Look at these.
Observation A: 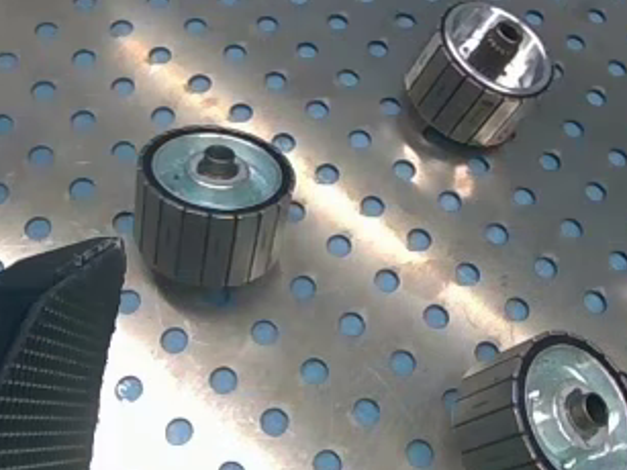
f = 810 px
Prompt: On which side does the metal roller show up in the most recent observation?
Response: left

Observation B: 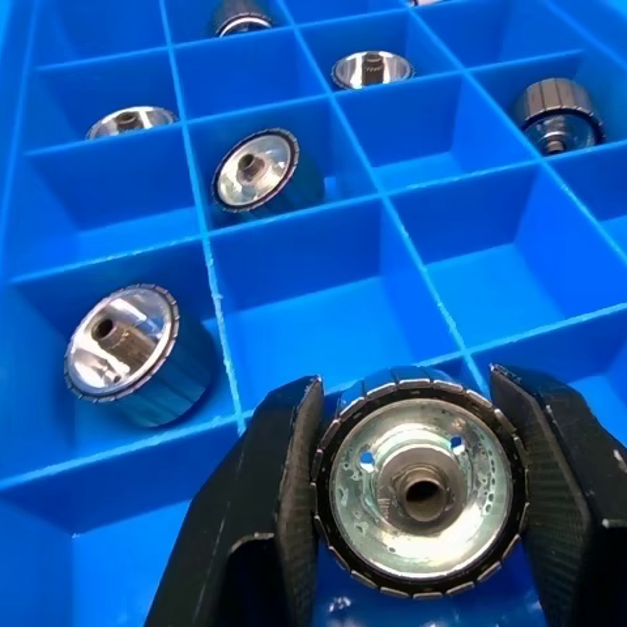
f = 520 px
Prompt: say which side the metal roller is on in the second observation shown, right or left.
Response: left

